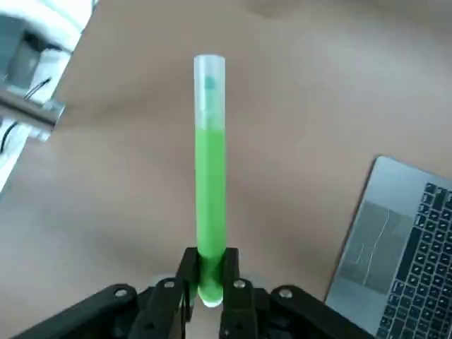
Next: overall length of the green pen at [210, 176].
about 129 millimetres
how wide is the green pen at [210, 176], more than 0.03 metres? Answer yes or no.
no
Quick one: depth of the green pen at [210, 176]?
about 134 millimetres
